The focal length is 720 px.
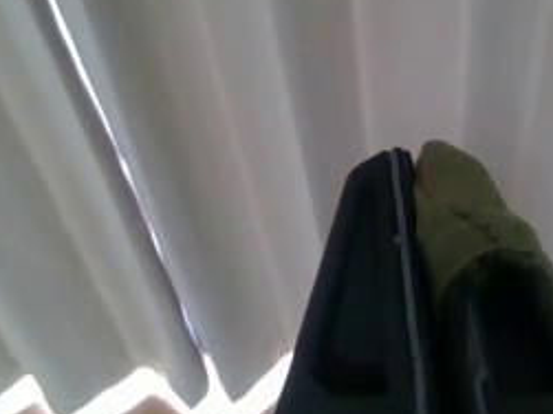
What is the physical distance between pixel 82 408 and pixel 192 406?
7.15 inches

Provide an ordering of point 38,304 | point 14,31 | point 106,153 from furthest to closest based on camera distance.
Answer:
1. point 38,304
2. point 106,153
3. point 14,31

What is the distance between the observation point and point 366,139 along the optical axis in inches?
32.23

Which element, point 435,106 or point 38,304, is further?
point 38,304

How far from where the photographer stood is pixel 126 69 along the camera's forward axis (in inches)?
27.96

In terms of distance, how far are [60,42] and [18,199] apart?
0.904 ft

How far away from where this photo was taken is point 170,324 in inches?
40.70

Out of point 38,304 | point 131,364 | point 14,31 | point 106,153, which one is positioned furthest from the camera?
point 131,364

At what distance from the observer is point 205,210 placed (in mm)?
888

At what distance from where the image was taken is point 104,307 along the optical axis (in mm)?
1084

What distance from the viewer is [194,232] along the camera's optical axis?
90.3cm

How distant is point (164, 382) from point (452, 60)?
2.559 ft

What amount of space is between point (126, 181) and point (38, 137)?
0.106 m

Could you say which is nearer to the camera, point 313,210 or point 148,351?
point 313,210

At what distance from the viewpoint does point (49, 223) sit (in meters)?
0.937

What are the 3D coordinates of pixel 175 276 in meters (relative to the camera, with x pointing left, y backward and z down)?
(0.128, -0.951, 0.088)

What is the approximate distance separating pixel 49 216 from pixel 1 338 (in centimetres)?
30.5

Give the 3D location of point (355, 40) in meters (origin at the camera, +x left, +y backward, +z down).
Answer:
(-0.081, -0.713, -0.169)

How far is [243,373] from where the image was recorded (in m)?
1.158

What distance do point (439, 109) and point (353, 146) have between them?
11.4 centimetres

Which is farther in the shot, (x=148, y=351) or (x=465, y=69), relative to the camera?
(x=148, y=351)

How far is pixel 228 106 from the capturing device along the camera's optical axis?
77.7 centimetres

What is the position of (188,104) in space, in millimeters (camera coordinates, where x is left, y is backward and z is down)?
(90, -769, -110)
